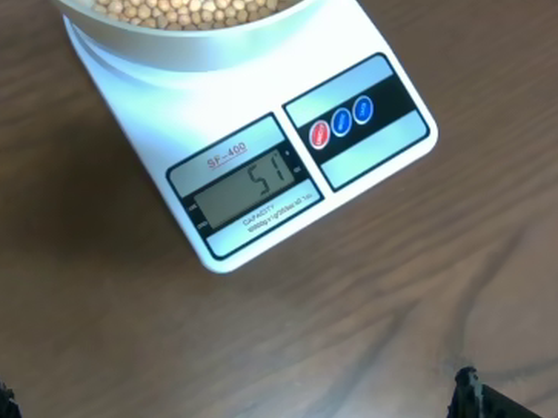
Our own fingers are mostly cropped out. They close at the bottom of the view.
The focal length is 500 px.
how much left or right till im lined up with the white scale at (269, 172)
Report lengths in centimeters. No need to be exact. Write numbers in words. Two centimetres to the right
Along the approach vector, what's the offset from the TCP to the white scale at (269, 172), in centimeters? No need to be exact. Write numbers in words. Nineteen centimetres
